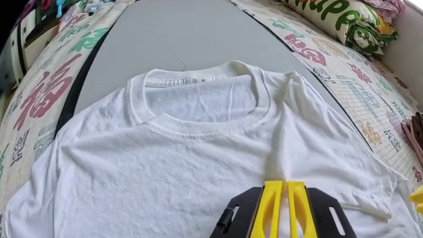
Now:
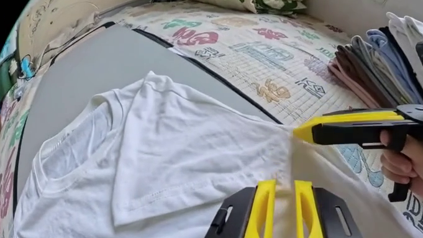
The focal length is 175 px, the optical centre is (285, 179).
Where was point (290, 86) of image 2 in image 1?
[381, 134]
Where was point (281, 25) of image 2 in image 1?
[364, 66]
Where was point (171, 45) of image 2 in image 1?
[290, 49]
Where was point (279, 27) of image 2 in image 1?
[364, 68]
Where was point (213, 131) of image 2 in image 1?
[347, 153]
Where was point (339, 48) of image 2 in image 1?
[416, 112]
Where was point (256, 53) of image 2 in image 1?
[356, 91]
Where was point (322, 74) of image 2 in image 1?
[397, 130]
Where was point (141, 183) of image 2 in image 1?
[296, 172]
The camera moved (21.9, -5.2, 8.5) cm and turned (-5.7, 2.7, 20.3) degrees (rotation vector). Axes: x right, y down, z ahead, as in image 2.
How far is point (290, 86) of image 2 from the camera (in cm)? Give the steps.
Same point in image 1: (381, 134)
Lens distortion: too large to triangulate
Depth ≈ 47.1 cm
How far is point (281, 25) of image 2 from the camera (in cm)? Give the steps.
Same point in image 1: (364, 66)
Lens distortion: too large to triangulate
Depth ≈ 87.6 cm
